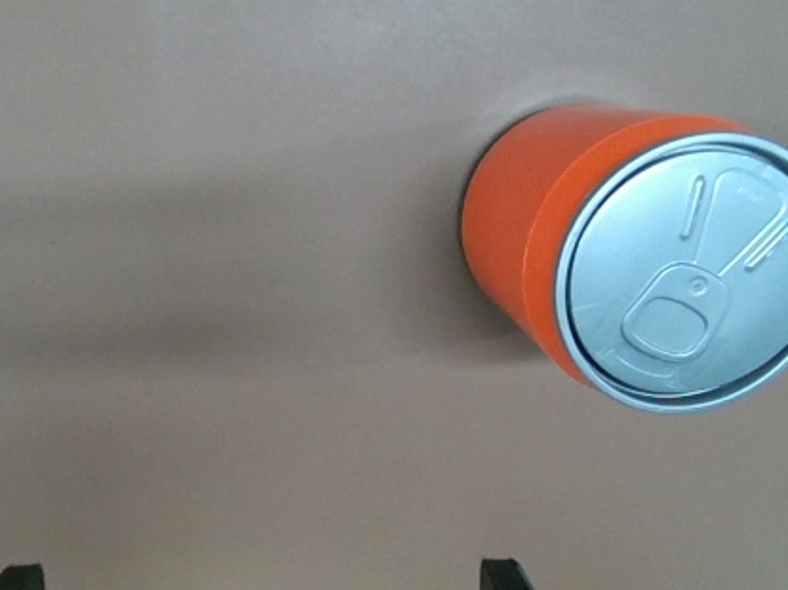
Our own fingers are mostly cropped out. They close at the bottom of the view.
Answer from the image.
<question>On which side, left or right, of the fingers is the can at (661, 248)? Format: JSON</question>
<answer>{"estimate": "right"}</answer>
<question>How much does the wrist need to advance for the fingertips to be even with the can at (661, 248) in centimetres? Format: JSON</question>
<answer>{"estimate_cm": 25.6}</answer>
